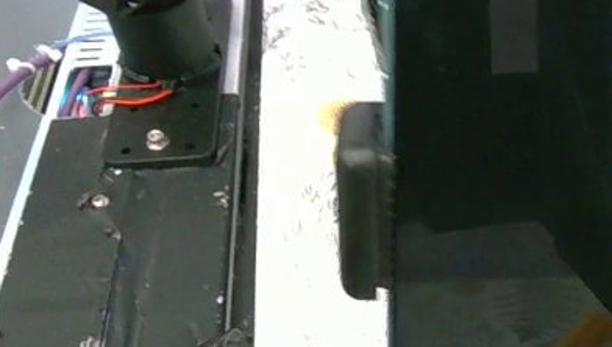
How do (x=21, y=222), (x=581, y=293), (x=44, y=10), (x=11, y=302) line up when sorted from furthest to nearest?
(x=44, y=10)
(x=21, y=222)
(x=11, y=302)
(x=581, y=293)

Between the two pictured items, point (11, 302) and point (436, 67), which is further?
point (11, 302)

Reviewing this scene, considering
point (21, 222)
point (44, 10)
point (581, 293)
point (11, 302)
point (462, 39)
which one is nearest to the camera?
point (462, 39)

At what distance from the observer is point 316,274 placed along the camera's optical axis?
15.43 inches

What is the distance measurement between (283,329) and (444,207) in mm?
257

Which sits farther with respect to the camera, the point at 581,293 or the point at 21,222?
the point at 21,222

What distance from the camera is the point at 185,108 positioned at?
0.489 meters

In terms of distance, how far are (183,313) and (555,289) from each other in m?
0.279

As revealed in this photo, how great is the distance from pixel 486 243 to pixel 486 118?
1.06 inches

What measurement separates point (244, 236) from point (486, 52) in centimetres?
31.8

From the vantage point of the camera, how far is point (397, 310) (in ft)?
0.464

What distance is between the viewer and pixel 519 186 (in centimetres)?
12.5

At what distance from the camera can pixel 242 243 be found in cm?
41.5

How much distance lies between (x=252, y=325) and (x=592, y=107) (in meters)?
0.287

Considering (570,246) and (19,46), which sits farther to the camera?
(19,46)

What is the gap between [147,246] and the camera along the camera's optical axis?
419mm

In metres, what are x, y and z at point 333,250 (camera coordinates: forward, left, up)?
(0.403, -0.017, -0.046)

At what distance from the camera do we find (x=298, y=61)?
0.533m

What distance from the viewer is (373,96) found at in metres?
0.510

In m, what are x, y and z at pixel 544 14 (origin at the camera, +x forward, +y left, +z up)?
(0.110, -0.039, 0.026)

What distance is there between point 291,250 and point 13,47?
29.2cm

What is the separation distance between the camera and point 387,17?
11.4cm

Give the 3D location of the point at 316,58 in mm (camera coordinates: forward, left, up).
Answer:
(534, -10, 85)
